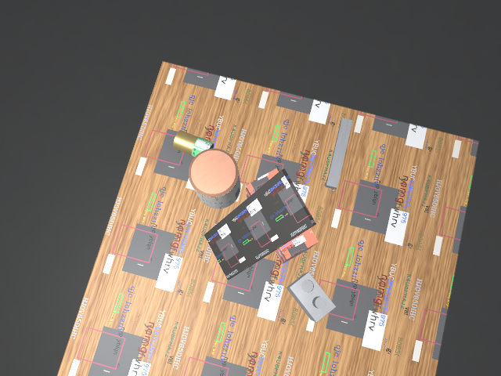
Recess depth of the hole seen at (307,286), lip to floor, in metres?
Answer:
0.007 m
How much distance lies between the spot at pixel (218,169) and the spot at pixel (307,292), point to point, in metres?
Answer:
0.221 m
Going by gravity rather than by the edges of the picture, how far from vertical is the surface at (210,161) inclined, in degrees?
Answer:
90°
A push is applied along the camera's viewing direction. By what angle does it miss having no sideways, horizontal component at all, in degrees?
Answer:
12°
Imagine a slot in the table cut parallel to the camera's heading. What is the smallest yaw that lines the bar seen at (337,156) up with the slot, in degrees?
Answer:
17°
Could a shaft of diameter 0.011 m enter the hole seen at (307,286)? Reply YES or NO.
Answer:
YES
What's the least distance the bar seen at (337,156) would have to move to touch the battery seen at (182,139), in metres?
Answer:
0.199 m
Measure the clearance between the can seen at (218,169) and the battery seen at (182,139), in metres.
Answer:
0.010 m
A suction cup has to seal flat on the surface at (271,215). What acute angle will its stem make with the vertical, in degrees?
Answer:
53°
